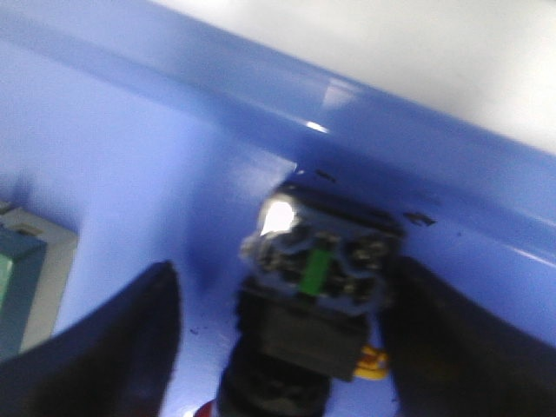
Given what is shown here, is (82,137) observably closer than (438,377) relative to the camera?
No

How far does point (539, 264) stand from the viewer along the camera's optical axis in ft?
0.406

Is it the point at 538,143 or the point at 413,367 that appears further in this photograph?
the point at 538,143

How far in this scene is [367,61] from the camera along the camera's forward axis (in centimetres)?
12.6

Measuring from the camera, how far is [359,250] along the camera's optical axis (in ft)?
0.335

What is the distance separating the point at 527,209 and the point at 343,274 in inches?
1.75

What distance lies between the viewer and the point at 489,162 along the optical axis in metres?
0.096

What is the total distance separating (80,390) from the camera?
2.67 inches

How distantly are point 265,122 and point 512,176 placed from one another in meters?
0.061

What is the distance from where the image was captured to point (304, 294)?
0.105 meters

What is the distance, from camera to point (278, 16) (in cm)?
12.8

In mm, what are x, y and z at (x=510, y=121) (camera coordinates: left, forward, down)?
(-66, 123, -19)

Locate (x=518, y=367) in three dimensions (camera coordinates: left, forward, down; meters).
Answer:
(-0.037, 0.067, 0.028)

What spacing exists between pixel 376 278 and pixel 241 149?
57 millimetres

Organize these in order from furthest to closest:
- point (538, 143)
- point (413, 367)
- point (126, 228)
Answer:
point (126, 228), point (538, 143), point (413, 367)

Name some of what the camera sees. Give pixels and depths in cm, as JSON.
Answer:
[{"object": "blue tray", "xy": [130, 148], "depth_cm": 13.8}, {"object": "button", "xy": [317, 270], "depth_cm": 10.4}]

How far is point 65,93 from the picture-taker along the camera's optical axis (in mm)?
139
